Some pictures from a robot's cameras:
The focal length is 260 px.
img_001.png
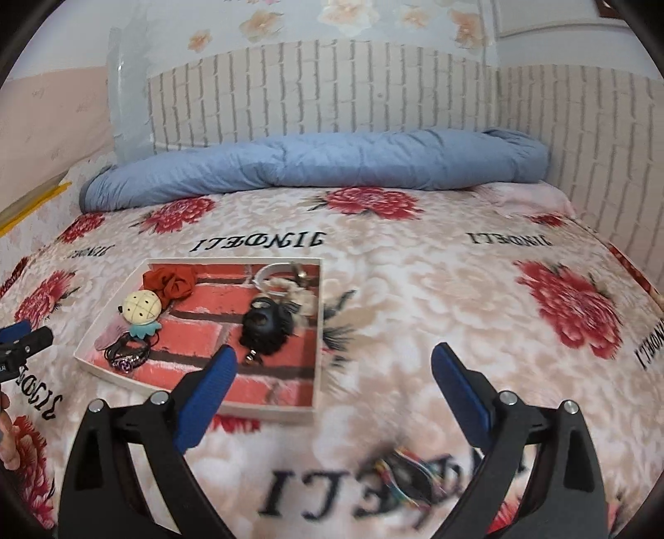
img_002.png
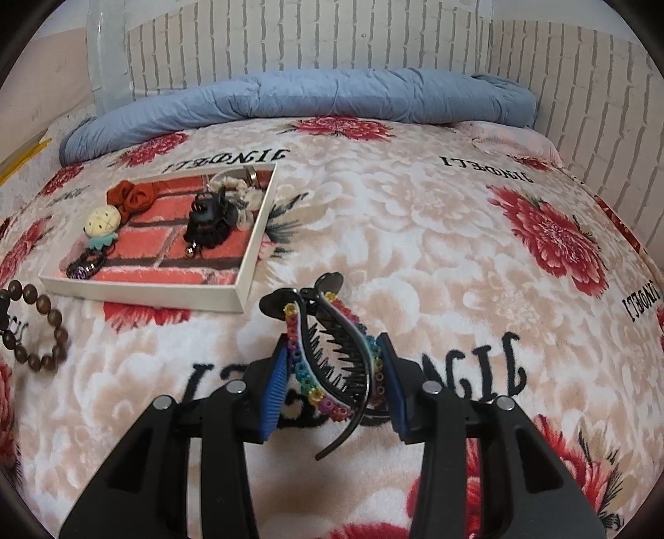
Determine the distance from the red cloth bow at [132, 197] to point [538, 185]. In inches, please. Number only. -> 33
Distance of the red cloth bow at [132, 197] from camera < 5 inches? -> no
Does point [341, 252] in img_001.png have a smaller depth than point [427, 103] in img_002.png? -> yes
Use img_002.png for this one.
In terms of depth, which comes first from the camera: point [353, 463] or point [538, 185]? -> point [353, 463]
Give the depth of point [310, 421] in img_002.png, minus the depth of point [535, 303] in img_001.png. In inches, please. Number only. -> -7
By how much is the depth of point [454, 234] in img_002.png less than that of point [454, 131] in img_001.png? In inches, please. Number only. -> 19
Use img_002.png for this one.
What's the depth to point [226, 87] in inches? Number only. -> 25
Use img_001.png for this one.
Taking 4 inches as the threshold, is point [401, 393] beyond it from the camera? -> yes
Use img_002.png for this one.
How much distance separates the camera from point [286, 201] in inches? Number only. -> 13
